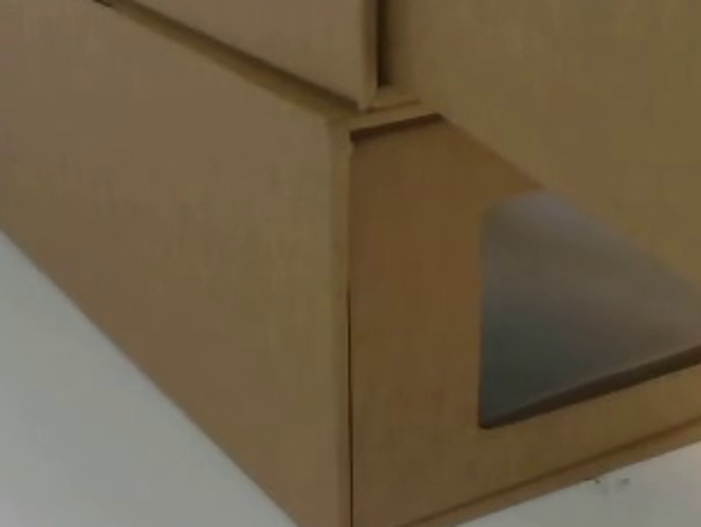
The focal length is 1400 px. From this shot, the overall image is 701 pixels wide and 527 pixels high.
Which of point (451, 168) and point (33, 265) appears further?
point (33, 265)

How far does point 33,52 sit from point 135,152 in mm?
77

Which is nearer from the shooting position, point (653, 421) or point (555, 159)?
point (555, 159)

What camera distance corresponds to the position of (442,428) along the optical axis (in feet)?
1.180

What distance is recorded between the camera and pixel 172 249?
401 millimetres

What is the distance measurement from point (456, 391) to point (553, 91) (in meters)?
0.111

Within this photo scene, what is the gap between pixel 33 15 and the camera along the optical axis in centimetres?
45.0

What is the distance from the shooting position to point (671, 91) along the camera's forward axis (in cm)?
24.2

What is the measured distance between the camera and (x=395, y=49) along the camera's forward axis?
1.002 ft

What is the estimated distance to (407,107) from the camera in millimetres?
314

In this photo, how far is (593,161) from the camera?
0.262 metres

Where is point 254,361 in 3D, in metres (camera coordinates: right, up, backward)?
(-0.025, -0.026, -0.371)

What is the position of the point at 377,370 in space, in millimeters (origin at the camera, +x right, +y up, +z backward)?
(7, -26, -339)

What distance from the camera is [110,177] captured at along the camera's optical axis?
0.428 m

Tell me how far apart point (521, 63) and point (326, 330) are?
0.088 meters

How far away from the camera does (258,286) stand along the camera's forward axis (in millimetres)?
358

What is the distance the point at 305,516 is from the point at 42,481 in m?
0.081

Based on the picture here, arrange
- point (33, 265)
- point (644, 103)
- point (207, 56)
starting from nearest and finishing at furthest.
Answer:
point (644, 103)
point (207, 56)
point (33, 265)

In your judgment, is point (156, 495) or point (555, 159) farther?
point (156, 495)

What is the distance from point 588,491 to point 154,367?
13.7 cm

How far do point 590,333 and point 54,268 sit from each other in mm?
188

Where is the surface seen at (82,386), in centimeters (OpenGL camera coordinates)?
(-8.6, -3.9, -44.6)

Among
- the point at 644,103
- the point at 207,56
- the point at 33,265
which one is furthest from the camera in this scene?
the point at 33,265
